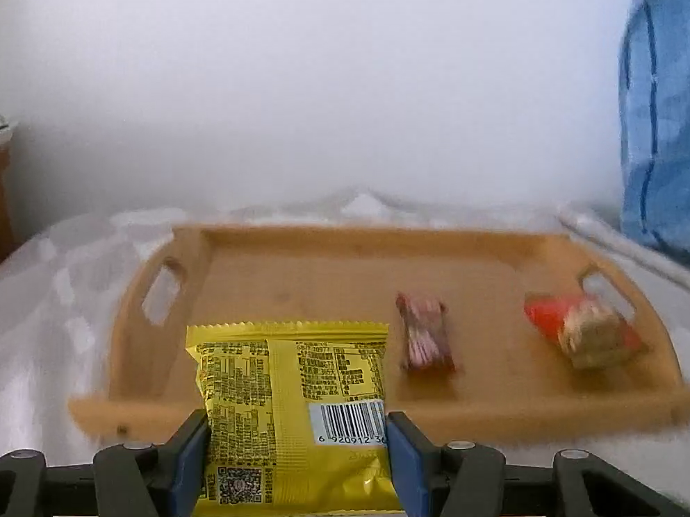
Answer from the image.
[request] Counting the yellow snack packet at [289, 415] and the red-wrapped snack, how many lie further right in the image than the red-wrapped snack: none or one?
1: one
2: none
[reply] 2
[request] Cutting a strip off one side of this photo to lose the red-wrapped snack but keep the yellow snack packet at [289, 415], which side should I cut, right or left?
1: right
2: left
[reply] 1
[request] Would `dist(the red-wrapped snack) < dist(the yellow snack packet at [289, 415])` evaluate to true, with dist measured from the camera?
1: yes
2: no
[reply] 2
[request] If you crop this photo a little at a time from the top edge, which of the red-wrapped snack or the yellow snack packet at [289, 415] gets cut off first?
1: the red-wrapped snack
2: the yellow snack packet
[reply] 1
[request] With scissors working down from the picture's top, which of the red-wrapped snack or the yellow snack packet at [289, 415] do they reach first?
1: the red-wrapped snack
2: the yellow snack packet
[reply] 1
